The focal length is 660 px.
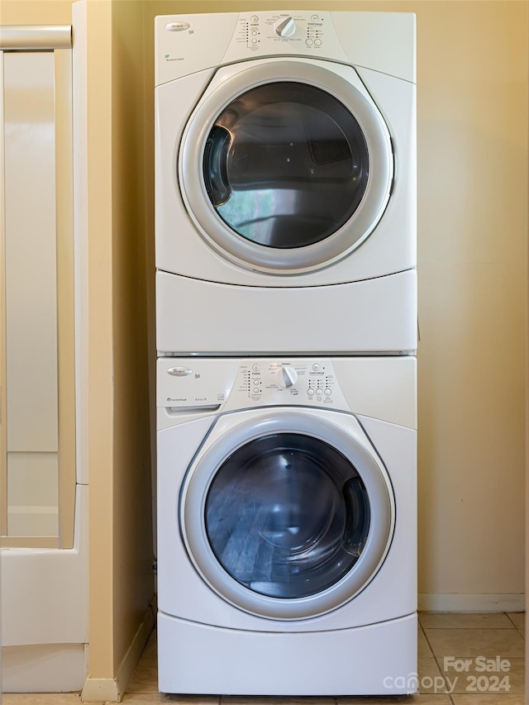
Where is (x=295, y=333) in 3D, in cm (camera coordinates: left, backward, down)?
(-7, -155, -4)

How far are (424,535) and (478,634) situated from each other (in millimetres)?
324

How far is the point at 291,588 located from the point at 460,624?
32.4 inches

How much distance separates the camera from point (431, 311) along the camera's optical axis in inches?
84.4

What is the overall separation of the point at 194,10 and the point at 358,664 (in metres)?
1.97

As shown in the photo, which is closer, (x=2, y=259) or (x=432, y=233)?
(x=2, y=259)

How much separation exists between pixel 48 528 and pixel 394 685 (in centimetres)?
91

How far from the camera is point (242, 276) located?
1548mm

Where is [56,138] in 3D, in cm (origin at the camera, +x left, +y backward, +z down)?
(51, -160, -52)

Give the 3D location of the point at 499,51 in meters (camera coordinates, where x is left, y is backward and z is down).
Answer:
(-0.75, -2.09, -0.95)

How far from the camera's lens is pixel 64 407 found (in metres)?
1.63

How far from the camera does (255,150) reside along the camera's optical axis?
1522 millimetres

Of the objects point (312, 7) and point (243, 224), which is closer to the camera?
point (243, 224)

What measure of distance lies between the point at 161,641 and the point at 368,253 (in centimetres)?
104

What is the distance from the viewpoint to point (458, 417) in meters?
2.14

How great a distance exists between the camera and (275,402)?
1534 mm

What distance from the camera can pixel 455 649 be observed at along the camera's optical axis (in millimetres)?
1889

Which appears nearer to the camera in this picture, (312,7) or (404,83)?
(404,83)

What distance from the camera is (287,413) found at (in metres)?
1.51

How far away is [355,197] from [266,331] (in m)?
0.37

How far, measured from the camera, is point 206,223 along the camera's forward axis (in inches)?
59.9
